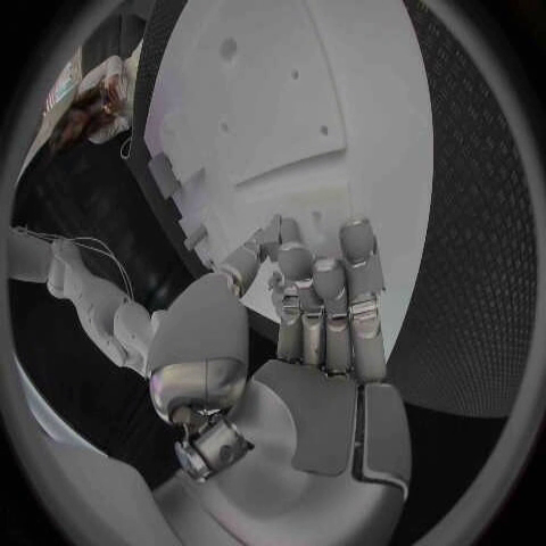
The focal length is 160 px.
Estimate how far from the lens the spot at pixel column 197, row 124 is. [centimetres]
11.2 centimetres
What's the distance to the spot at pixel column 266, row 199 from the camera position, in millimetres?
124 millimetres
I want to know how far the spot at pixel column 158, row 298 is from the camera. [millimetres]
940 millimetres
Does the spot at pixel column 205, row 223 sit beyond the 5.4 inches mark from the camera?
yes
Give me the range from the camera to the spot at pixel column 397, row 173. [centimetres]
6.5 centimetres
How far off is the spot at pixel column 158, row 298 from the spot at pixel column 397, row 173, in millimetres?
1299 millimetres
